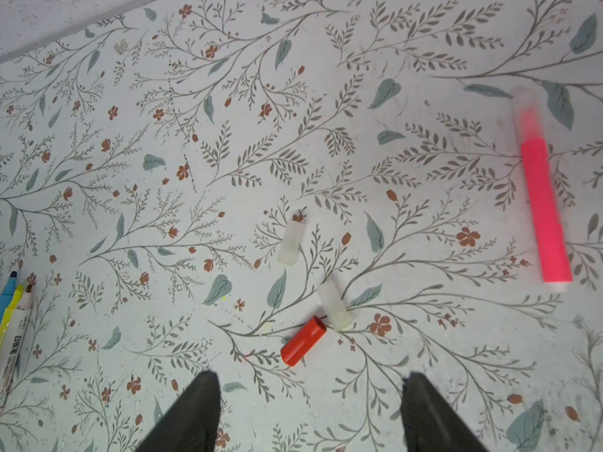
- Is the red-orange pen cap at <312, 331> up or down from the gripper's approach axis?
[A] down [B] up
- A
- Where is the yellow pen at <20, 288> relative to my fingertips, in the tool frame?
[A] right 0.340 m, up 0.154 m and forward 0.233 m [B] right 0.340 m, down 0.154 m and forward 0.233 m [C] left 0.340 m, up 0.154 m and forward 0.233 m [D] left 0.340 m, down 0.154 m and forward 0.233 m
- D
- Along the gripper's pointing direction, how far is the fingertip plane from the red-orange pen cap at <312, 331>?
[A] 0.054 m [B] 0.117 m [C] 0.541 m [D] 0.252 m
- B
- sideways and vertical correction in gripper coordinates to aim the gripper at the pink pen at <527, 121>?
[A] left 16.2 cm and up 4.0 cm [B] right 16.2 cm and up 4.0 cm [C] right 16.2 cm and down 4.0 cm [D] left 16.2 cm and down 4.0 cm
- B
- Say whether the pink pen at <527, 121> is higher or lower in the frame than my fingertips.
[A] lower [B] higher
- B
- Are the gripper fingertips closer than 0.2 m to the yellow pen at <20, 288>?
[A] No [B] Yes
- A
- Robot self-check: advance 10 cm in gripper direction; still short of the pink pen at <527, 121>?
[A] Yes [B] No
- A
